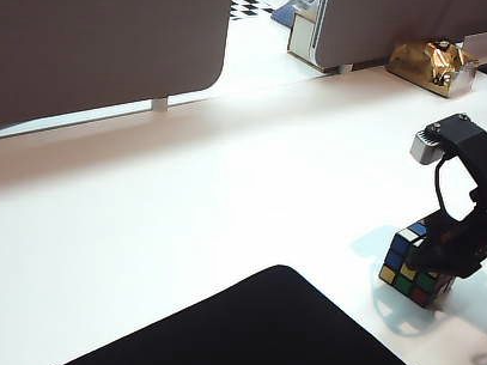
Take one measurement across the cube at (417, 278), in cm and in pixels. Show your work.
Physical span ≈ 7.5 cm
Endpoints: (394, 236), (430, 303)
Span in pixels = sqrt((430 - 394)^2 + (303 - 236)^2) = 76 px
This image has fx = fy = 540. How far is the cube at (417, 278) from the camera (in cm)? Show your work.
Depth = focal length * physical span / span in pixels = 540 * 7.5 / 76 = 53.3 cm
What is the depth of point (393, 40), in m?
1.040
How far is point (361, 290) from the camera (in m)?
0.549
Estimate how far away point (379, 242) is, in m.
0.620
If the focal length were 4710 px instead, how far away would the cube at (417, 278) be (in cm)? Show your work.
Depth = focal length * physical span / span in pixels = 4710 * 7.5 / 76 = 464.8 cm
